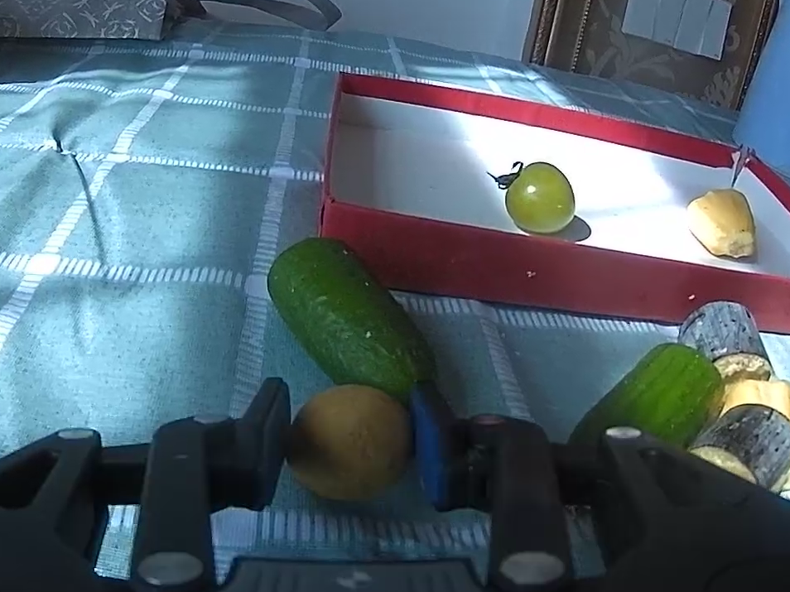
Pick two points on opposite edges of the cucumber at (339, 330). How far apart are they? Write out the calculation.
True size ≈ 3.1 cm
Opposite edges: (310, 355), (387, 291)
Size in pixels = sqrt((387 - 310)^2 + (355 - 291)^2) = 100 px
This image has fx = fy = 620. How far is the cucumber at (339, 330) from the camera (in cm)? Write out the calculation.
Distance = focal length * true size / size in pixels = 620 * 3.1 / 100 = 19.2 cm
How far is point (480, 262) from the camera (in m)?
0.236
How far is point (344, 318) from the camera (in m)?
0.183
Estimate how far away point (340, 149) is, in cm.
35.4
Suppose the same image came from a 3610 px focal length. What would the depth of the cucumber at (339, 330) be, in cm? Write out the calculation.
Distance = focal length * true size / size in pixels = 3610 * 3.1 / 100 = 111.9 cm
